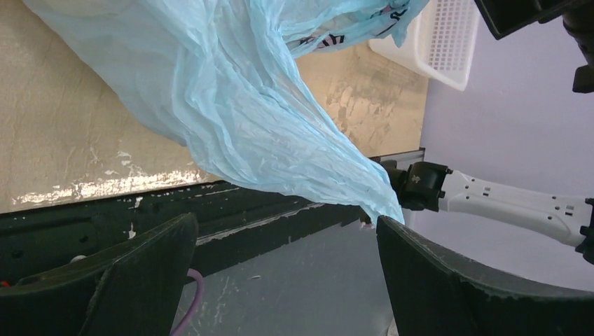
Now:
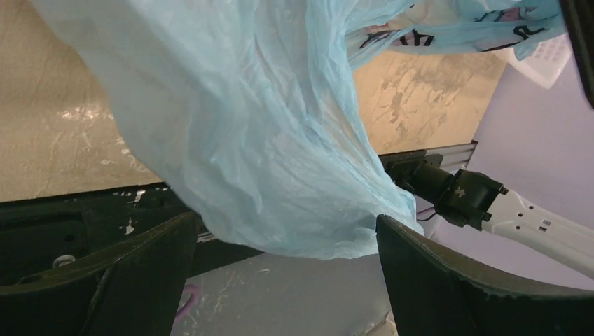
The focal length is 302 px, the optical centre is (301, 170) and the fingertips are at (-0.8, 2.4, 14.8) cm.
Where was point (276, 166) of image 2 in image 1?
[236, 112]
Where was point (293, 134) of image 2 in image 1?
[248, 92]
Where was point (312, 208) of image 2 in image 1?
[271, 147]
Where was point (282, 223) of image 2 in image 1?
[247, 158]
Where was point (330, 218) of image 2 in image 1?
[288, 156]
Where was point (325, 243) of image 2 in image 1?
[285, 178]
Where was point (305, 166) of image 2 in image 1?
[261, 116]
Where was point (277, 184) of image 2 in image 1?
[238, 125]
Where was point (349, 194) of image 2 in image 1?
[303, 140]
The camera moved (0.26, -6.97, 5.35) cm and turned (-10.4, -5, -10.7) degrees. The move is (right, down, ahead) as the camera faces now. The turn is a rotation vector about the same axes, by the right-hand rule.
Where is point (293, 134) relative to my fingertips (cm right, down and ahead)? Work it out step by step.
Match in image 1: (248, 92)
Lens distortion: small
Without the rotation = (248, 92) rotated by (10.4, 5, 10.7) degrees = (294, 25)
Disparity in y = 25 - 134 = -109 px
Pixels from centre = 25 - 170 = -145 px
Depth = (focal length * move down - pixels from centre * move ahead) / disparity = (302 * (-6.97) - (-145) * 5.35) / (-109) = (-2104.94 - (-775.75)) / (-109) = -1329.19 / (-109) = 12.2 cm
Right of the camera = (x - centre x) * depth / focal length = (293 - 301) * 12.2 / 302 = -0.3 cm
Down from the camera = (y - centre y) * depth / focal length = (134 - 170) * 12.2 / 302 = -1.5 cm
From the fingertips = (right, down, depth) - fingertips = (-0.3, -1.5, 12.2) - (-0.8, 2.4, 14.8) = (0.5, -3.9, -2.6) cm
Would the fingertips close on that exact spot? no
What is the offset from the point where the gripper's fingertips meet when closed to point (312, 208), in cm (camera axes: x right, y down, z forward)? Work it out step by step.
Match in image 1: (271, 147)
Lens distortion: small
Without the rotation = (271, 147) rotated by (10.4, 5, 10.7) degrees = (307, 88)
Disparity in y = 88 - 208 = -120 px
Pixels from centre = 88 - 170 = -82 px
Depth = (focal length * move down - pixels from centre * move ahead) / disparity = (302 * (-6.97) - (-82) * 5.35) / (-120) = (-2104.94 - (-438.7)) / (-120) = -1666.24 / (-120) = 13.9 cm
Right of the camera = (x - centre x) * depth / focal length = (312 - 301) * 13.9 / 302 = 0.5 cm
Down from the camera = (y - centre y) * depth / focal length = (208 - 170) * 13.9 / 302 = 1.7 cm
From the fingertips = (right, down, depth) - fingertips = (0.5, 1.7, 13.9) - (-0.8, 2.4, 14.8) = (1.3, -0.7, -0.9) cm
Would the fingertips close on that exact spot? maybe
